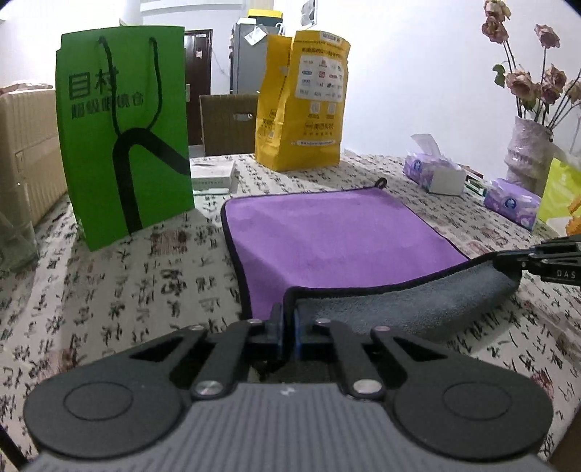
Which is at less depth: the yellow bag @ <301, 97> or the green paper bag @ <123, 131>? The green paper bag.
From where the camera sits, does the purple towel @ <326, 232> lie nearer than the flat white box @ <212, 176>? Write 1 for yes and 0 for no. 1
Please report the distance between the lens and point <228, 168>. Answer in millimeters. 496 mm.
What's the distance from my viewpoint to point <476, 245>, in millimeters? 339 mm.
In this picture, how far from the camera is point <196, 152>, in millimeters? 3712 mm.
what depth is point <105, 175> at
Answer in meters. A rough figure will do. 0.26 m.
